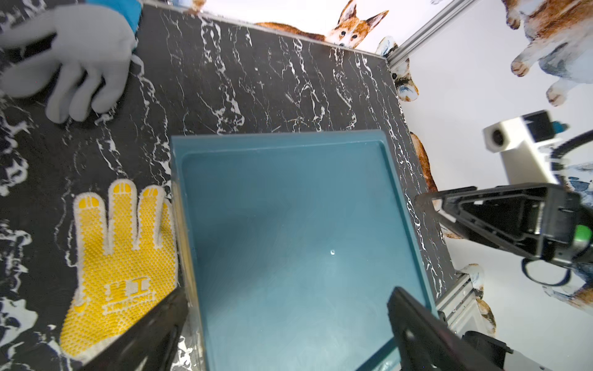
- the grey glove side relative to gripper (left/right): left
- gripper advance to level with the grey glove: 10.6 inches
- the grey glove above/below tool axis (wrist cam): up 4.6 inches
